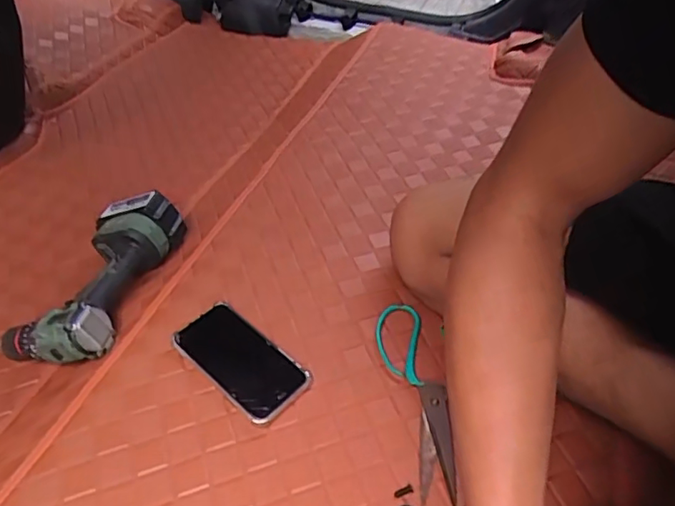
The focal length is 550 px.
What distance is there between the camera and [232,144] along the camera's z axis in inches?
40.36

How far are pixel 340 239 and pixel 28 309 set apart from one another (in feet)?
1.40

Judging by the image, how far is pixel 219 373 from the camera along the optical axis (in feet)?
1.86

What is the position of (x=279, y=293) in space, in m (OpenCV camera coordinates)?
(-0.069, 0.048, 0.656)

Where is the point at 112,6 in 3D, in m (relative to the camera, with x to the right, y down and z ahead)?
(-0.465, -0.509, 1.116)

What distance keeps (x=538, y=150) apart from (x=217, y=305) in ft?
1.33

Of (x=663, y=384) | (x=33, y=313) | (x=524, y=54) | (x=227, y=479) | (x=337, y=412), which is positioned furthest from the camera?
(x=524, y=54)

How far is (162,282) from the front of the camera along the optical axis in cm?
68.9

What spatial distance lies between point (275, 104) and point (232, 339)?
0.60 m

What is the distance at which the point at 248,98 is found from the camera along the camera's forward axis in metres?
1.05

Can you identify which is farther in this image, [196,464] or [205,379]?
[205,379]

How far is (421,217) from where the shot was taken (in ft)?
2.02

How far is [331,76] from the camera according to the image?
111.2 cm

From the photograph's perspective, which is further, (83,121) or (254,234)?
(83,121)

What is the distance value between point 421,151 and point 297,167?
0.20m

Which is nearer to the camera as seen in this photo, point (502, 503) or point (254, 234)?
point (502, 503)

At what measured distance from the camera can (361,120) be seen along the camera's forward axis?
90.4cm

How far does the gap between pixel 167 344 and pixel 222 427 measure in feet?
0.39

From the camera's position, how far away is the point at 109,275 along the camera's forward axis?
0.67m

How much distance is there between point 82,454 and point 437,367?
36.2 cm

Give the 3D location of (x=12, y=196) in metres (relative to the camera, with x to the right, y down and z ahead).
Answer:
(-0.514, -0.089, 0.852)

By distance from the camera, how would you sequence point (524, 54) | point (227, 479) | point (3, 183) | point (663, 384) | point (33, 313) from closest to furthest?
1. point (663, 384)
2. point (227, 479)
3. point (33, 313)
4. point (3, 183)
5. point (524, 54)

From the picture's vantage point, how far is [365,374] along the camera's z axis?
1.932 feet
